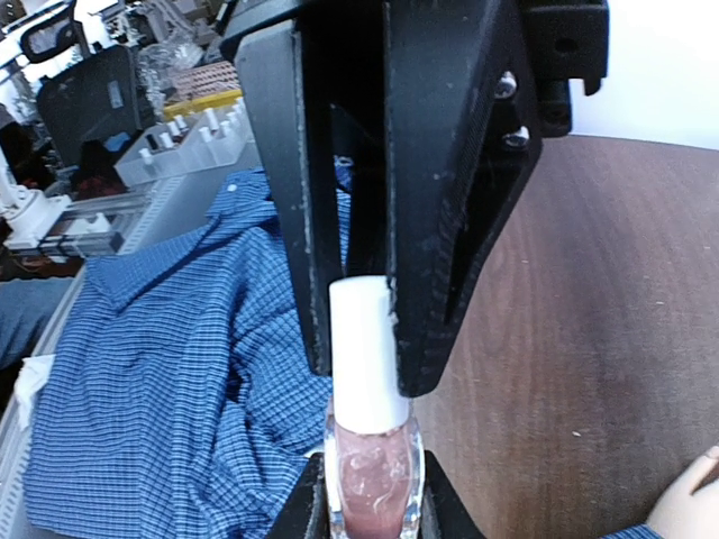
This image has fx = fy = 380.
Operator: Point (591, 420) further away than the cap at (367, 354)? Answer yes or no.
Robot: Yes.
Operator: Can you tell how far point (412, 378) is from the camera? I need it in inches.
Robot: Approximately 2.7 in.
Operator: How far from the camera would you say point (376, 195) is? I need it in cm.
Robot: Approximately 10.5 cm.
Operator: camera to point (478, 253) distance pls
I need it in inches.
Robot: Approximately 3.2 in.
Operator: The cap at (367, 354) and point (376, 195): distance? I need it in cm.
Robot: Approximately 5.2 cm.
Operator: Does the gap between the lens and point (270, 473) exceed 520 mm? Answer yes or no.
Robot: No.
